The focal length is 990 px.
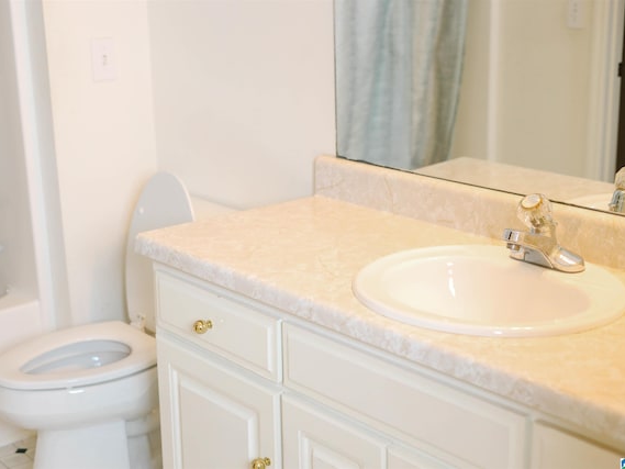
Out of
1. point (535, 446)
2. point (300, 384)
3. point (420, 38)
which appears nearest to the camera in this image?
point (535, 446)

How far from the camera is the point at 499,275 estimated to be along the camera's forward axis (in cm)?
172

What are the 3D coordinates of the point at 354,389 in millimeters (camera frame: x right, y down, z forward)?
(66, 244, 1554)

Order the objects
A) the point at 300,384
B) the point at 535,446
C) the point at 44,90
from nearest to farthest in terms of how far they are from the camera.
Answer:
the point at 535,446, the point at 300,384, the point at 44,90

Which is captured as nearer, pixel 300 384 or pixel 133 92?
pixel 300 384

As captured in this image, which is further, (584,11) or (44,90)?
(44,90)

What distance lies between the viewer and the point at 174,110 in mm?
2717

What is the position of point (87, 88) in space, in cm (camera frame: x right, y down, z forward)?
(-60, -39, 263)

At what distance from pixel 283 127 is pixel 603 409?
1318mm

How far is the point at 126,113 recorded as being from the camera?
2734mm

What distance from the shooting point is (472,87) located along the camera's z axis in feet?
6.28

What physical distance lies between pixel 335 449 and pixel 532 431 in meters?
0.41

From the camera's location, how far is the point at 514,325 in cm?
142

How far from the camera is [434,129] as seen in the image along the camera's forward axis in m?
2.02

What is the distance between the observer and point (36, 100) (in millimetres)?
2617

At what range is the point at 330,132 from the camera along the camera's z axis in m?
2.25

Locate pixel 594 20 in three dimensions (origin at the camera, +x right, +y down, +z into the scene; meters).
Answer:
(0.49, -0.37, 1.71)

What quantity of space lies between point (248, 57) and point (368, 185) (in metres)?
0.51

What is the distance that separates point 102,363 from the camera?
2548 millimetres

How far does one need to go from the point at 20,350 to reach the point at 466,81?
1308 millimetres

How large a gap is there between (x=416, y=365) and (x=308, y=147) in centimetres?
96

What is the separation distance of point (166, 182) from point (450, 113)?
0.90 meters

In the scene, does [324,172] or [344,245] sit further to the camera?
[324,172]
